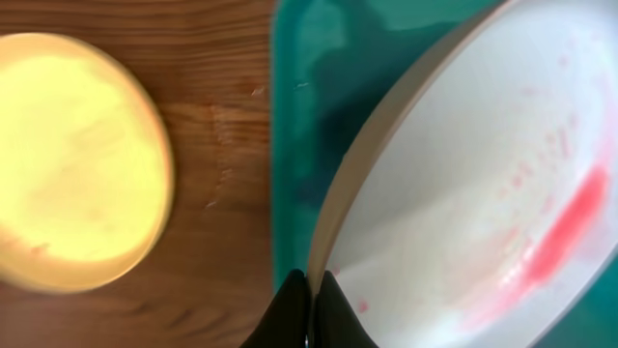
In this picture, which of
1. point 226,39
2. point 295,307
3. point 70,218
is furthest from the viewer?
point 70,218

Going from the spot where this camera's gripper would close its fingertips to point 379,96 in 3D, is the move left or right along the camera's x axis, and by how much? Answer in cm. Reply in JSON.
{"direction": "right", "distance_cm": 4.8}

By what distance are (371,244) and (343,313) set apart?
4.3 centimetres

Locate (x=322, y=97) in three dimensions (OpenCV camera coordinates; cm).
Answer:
(0.8, -5.4, 21.7)

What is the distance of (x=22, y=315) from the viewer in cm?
26.2

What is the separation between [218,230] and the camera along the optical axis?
0.239 meters

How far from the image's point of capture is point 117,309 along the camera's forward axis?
0.255 metres

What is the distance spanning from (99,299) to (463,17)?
0.344 metres

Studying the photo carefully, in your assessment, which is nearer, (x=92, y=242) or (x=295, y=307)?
(x=295, y=307)

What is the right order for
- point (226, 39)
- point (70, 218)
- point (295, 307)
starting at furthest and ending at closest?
1. point (70, 218)
2. point (226, 39)
3. point (295, 307)

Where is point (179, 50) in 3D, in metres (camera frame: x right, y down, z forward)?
(-0.093, -0.088, 0.221)

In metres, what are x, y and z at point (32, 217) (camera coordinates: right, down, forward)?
(-0.220, 0.034, 0.245)

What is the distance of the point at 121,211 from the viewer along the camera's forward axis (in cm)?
23.8

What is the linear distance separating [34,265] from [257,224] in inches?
7.32

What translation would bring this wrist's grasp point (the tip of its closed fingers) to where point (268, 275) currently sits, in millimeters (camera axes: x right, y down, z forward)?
(-32, 43, 146)

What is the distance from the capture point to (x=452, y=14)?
0.661 ft

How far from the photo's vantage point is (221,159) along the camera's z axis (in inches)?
9.07

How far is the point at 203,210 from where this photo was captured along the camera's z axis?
23.7cm

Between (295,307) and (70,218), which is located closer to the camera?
(295,307)

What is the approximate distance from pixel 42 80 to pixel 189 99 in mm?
104

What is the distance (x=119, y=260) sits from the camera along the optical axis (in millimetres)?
243

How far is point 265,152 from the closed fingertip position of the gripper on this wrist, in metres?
0.145

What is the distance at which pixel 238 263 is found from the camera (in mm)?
242

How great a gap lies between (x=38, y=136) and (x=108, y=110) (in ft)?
0.209

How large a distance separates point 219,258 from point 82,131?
0.452 ft

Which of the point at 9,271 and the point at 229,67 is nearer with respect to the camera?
the point at 229,67

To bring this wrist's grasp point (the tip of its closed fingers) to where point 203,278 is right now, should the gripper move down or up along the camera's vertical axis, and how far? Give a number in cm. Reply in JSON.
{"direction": "down", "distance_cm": 4.8}
